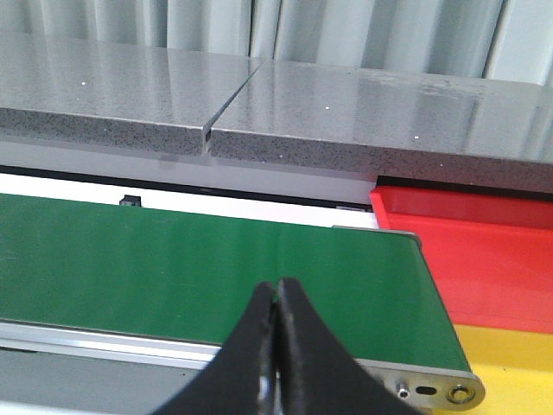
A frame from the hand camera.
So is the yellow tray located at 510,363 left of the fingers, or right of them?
With respect to the fingers, the yellow tray located at 510,363 is located on the right.
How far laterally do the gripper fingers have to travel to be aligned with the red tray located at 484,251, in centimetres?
The off-center distance of the red tray located at 484,251 from the gripper centerline is 23.6 cm to the right.
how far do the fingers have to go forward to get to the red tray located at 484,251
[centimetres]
For the fingertips to be even with the red tray located at 484,251, the arm must advance 32.8 cm.
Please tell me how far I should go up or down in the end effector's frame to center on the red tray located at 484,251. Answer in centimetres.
For the arm to point straight at the red tray located at 484,251, its up/down shift in the gripper's frame is 15.4 cm down.
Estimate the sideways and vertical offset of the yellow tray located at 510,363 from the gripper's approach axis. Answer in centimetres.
To center the yellow tray located at 510,363 on the tool axis, the gripper moves 17.8 cm to the right and 16.1 cm down.
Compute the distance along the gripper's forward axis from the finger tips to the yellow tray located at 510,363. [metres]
The along-axis distance from the fingertips to the yellow tray located at 510,363 works out to 0.159 m.
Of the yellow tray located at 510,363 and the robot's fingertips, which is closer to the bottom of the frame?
The yellow tray located at 510,363 is closer to the bottom edge than the robot's fingertips.
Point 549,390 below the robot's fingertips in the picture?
Yes.
